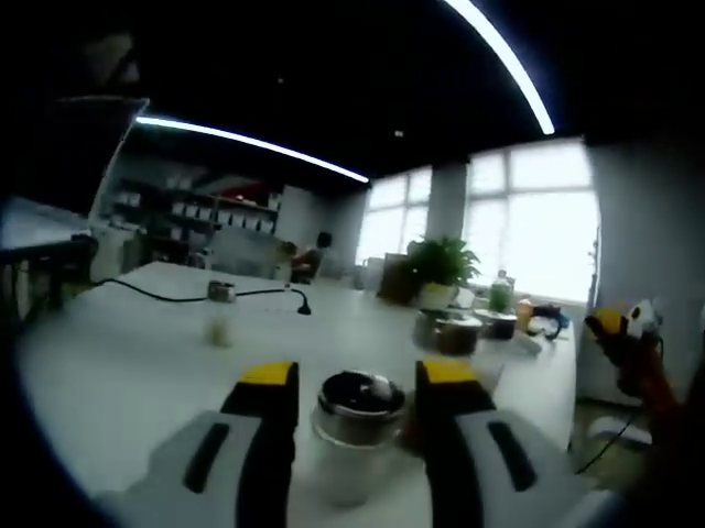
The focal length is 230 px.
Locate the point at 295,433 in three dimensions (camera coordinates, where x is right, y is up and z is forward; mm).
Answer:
(-53, -145, 147)

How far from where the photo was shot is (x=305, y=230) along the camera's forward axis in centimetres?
537.4

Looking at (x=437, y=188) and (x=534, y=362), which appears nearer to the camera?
(x=534, y=362)

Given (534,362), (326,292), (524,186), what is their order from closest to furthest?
(534,362), (326,292), (524,186)

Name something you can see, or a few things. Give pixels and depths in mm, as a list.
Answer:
- seasoning bottle [355,425]: 83 mm

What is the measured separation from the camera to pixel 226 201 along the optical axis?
14.096 feet

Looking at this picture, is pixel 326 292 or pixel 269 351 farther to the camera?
pixel 326 292

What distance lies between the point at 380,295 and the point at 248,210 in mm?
4416

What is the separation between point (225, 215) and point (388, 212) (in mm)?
3415

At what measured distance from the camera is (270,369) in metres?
0.098

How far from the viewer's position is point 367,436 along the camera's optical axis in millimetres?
82

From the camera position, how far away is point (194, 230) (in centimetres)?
387.1

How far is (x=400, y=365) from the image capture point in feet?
1.129

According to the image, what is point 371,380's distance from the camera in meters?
0.107

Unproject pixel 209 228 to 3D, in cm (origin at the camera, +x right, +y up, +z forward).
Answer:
(-312.5, 69.0, 407.9)

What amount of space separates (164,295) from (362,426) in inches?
21.12

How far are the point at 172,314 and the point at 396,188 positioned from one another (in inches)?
161.11

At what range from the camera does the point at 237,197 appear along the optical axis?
14.632ft
